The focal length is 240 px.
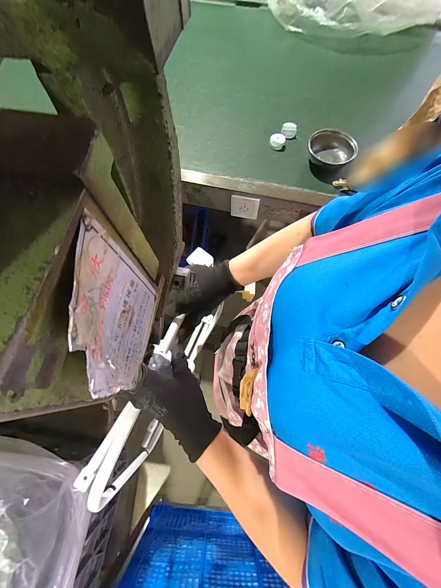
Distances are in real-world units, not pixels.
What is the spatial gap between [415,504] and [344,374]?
0.252 feet

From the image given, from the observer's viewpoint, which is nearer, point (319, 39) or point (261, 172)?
point (261, 172)

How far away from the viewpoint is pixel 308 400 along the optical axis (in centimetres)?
19.0

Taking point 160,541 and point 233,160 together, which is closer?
point 233,160

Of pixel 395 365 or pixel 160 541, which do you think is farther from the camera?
pixel 160 541

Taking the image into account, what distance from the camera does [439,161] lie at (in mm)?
219

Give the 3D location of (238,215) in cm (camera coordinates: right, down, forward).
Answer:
(5.9, -26.6, 79.9)

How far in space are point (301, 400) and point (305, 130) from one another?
38.54 inches

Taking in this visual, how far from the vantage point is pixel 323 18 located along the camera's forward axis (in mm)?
902

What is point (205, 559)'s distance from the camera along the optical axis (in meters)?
0.80

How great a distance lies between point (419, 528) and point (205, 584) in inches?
37.37

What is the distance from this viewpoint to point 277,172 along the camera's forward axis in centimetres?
74.1

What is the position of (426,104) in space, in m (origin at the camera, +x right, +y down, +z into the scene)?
(0.475, -0.438, 0.542)

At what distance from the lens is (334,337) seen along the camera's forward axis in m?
0.20

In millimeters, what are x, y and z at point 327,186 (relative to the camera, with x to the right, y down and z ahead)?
(331, -330, 724)

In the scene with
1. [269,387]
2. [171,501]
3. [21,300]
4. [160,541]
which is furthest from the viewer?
[171,501]

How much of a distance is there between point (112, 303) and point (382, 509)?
0.664 feet

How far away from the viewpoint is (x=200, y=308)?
1.280 ft

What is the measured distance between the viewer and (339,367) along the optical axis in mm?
179

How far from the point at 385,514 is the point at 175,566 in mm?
1000

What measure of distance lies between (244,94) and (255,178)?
1.583 feet

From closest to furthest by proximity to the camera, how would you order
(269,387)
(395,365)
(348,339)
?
(395,365)
(348,339)
(269,387)

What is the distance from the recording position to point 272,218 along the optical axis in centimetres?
78.4
